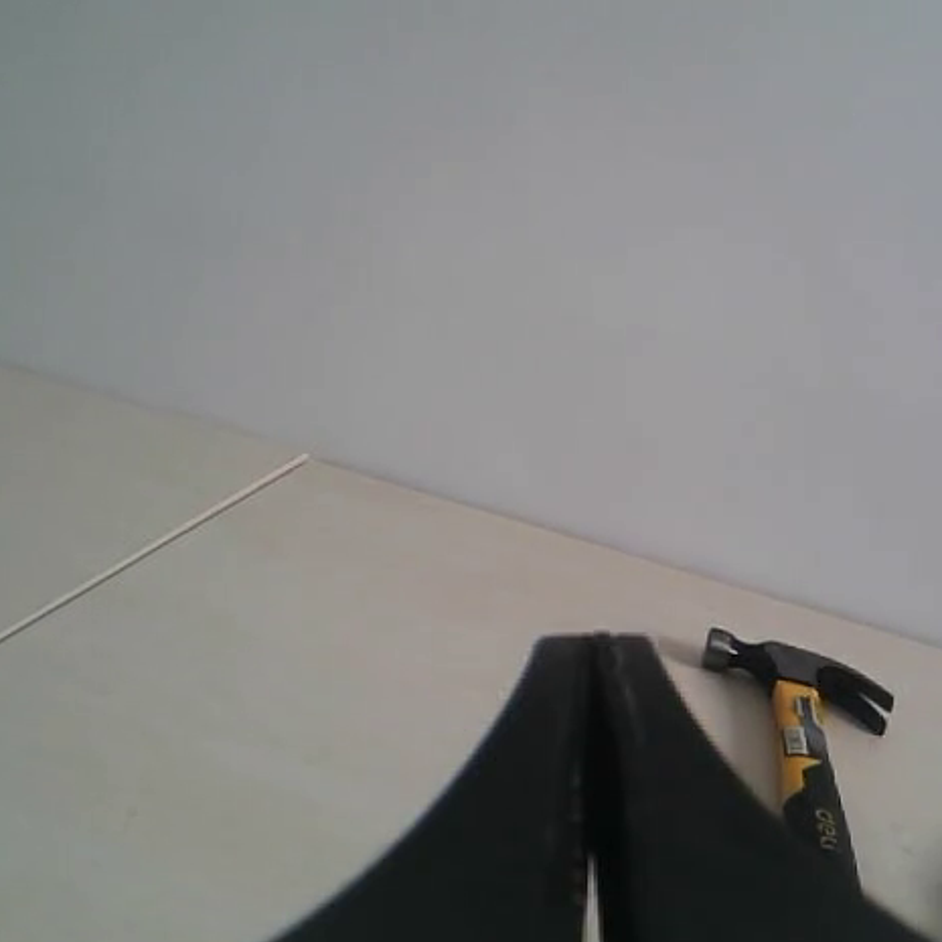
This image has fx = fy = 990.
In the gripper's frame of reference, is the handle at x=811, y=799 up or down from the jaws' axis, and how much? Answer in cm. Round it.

Down by 25 centimetres

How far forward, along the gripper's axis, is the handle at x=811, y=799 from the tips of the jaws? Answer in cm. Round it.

28 centimetres

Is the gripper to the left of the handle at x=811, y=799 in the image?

Yes

